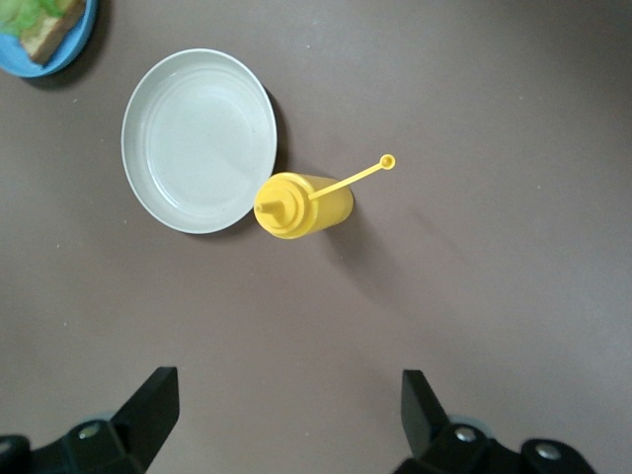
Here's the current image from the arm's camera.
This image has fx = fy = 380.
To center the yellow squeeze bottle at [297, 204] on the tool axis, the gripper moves 0.2 cm to the left and 7.1 cm up.
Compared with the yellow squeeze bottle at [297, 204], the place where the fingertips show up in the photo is lower.
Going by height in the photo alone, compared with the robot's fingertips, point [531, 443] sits lower.
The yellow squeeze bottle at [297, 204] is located 12.4 cm from the end effector's fingertips.
